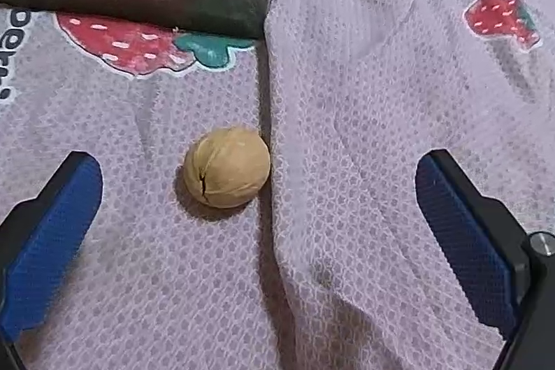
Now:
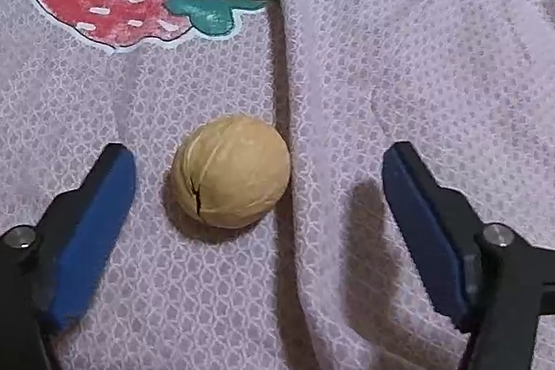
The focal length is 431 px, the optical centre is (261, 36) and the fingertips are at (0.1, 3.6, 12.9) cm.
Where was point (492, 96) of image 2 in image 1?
[434, 118]
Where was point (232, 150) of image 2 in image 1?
[229, 149]
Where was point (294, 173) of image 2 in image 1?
[273, 168]
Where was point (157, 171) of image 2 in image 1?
[171, 167]
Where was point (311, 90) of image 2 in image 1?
[288, 110]
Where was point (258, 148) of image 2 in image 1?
[247, 149]
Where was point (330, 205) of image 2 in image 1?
[300, 194]
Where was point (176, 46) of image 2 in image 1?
[183, 75]
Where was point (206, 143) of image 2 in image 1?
[212, 142]
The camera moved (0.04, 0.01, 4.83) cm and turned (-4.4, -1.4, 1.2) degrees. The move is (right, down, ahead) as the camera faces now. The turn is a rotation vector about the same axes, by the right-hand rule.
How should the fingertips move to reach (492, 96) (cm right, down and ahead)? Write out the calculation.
Match in image 1: (434, 118)
Lens distortion: too large to triangulate
Estimated depth ~ 15.3 cm
Right of the camera ~ 9.2 cm
Down from the camera ~ 2.4 cm
From the fingertips = (right, down, depth) - fingertips = (9.2, 2.4, 15.3) - (0.1, 3.6, 12.9) = (9.1, -1.2, 2.4) cm
Would the fingertips close on that exact spot? no
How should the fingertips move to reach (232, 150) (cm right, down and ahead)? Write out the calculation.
Match in image 1: (229, 149)
Lens distortion: small
Corrected for the turn = (229, 149) rotated by (4.4, 1.4, -1.2) degrees = (242, 115)
Shift in y = 115 - 150 = -35 px
Pixels from centre = 115 - 36 = 79 px
Depth = (focal length * move down - pixels from centre * move ahead) / shift = (431 * 0.01 - 79 * 4.83) / (-35) = (4.31 - 381.57) / (-35) = -377.26 / (-35) = 10.8 cm
Right of the camera = (x - centre x) * depth / focal length = (232 - 261) * 10.8 / 431 = -0.7 cm
Down from the camera = (y - centre y) * depth / focal length = (150 - 36) * 10.8 / 431 = 2.9 cm
From the fingertips = (right, down, depth) - fingertips = (-0.7, 2.9, 10.8) - (0.1, 3.6, 12.9) = (-0.8, -0.7, -2.1) cm
Would the fingertips close on that exact spot? maybe
